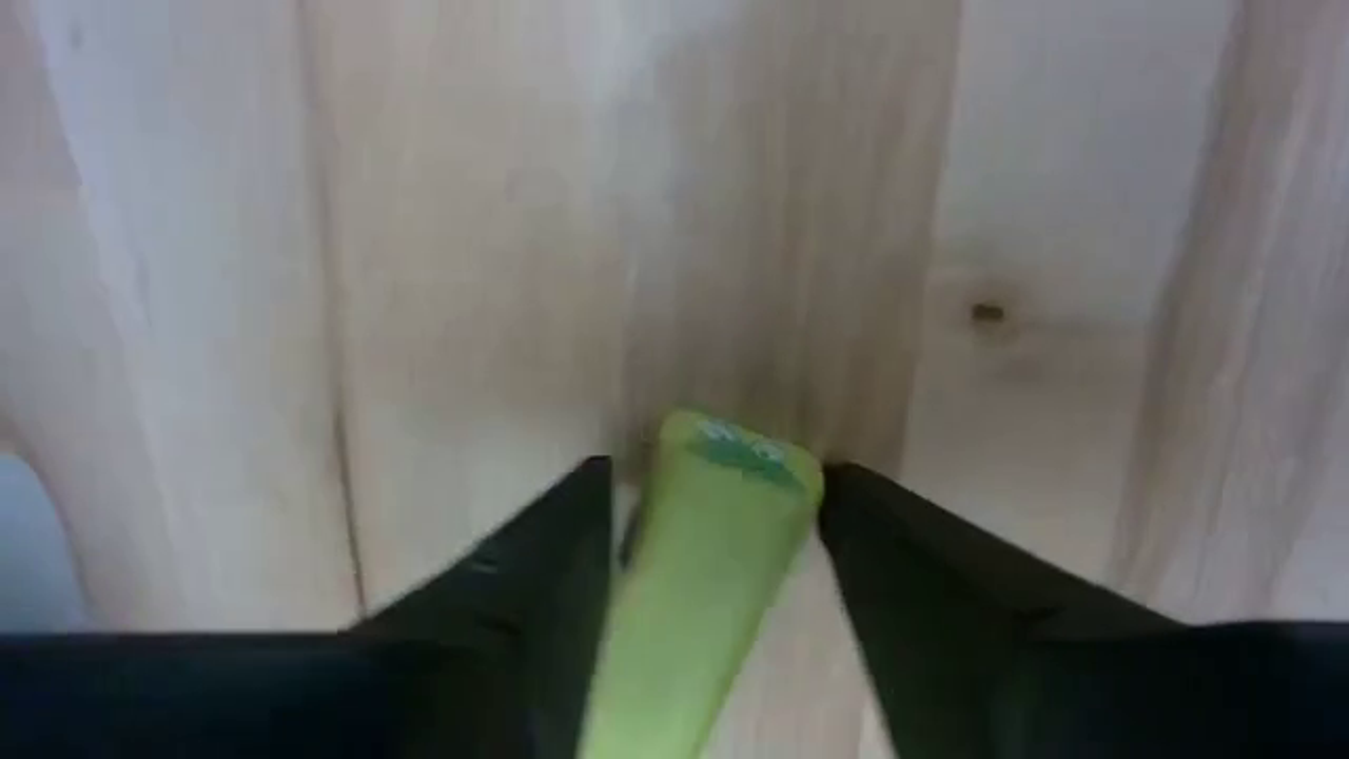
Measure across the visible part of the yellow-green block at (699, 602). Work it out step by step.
Actual span ≈ 2.0 cm
Edge pixels: (616, 578), (762, 621)
Span in the image = √((762 - 616)² + (621 - 578)²) = 152 px
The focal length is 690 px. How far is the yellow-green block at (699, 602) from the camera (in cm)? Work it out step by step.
Distance from the camera = focal length × actual span / span in the image = 690 × 2.0 / 152 = 9.1 cm
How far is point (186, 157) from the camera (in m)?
0.08
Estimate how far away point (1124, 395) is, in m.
0.08
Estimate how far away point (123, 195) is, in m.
0.08
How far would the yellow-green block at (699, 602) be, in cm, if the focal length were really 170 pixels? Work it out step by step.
Distance from the camera = focal length × actual span / span in the image = 170 × 2.0 / 152 = 2.2 cm
